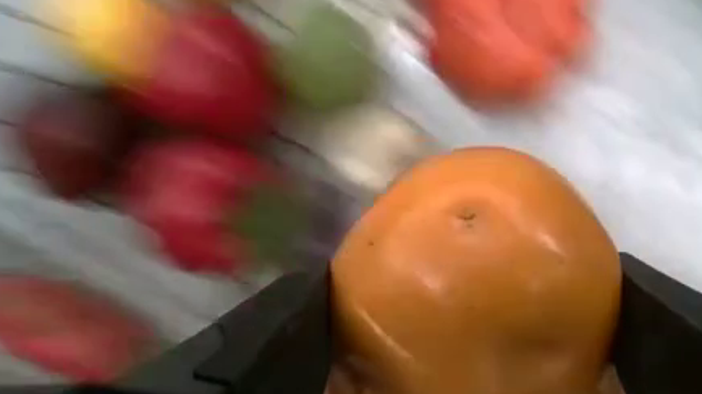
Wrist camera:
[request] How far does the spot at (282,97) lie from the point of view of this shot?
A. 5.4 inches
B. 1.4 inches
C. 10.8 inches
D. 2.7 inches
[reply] C
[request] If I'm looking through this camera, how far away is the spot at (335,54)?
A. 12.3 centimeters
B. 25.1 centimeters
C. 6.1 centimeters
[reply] B
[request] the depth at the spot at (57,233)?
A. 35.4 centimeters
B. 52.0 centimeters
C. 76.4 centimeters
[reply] A
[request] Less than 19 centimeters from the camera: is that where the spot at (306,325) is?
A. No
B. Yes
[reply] B
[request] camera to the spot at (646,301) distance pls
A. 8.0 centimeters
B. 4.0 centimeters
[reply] A
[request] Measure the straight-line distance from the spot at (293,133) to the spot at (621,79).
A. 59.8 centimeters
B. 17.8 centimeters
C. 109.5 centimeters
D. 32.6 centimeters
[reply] B
